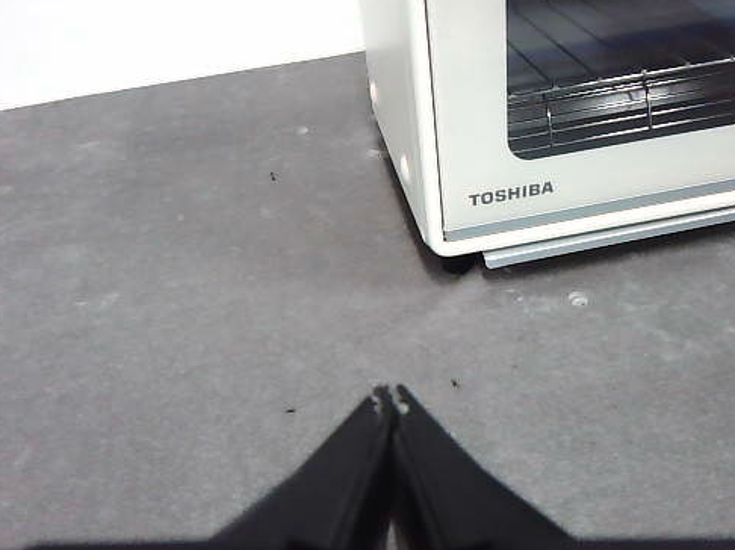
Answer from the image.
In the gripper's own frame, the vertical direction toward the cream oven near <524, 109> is up.
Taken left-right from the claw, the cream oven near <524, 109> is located 6 cm right.
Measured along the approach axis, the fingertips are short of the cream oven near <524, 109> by 21 cm.
